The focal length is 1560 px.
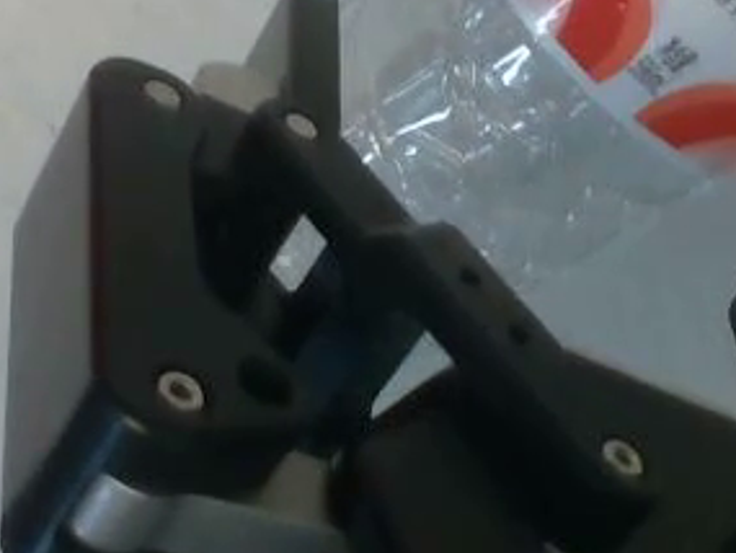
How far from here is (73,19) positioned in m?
0.340

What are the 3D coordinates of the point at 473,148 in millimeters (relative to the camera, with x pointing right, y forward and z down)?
(18, 269, -22)

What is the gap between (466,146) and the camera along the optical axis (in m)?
0.269

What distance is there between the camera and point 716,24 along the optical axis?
0.236 m

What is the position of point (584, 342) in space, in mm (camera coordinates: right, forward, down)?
(57, 408, 17)

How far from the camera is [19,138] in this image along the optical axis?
0.373 meters

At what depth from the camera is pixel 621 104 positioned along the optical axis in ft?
0.823

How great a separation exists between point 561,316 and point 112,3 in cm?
14.0

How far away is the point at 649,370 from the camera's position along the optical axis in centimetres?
41.4

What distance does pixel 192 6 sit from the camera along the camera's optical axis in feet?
1.092

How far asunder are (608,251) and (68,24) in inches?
5.37

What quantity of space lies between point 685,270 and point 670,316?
1.9cm

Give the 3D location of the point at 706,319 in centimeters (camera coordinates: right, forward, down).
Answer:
(8.5, 39.4, 1.1)

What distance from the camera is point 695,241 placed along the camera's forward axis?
37.1 cm

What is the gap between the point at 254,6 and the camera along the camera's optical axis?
0.330m
